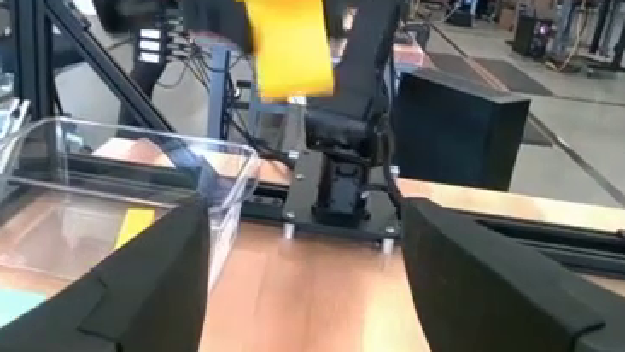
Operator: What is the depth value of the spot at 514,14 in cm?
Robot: That's 498.2 cm.
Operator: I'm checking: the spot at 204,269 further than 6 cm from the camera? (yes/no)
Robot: Yes
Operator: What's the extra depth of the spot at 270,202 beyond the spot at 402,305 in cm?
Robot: The gap is 10.5 cm.
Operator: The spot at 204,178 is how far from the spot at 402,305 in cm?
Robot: Estimated: 23.9 cm.
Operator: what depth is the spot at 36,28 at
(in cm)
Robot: The depth is 55.2 cm.
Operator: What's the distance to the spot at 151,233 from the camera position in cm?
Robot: I'd say 8.7 cm.
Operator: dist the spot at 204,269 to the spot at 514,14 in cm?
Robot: Looks like 541.0 cm.
